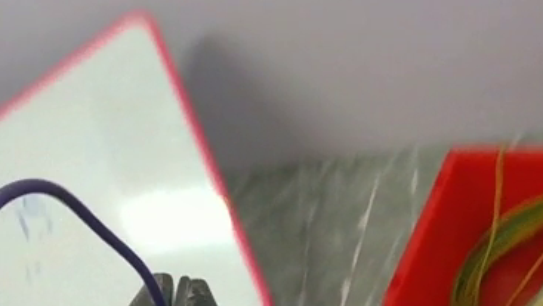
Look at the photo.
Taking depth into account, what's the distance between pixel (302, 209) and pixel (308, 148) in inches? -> 2.9
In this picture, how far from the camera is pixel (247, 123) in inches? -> 27.0
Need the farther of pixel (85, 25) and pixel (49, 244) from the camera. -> pixel (85, 25)
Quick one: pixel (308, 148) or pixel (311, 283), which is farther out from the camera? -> pixel (308, 148)
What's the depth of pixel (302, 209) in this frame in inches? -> 25.2
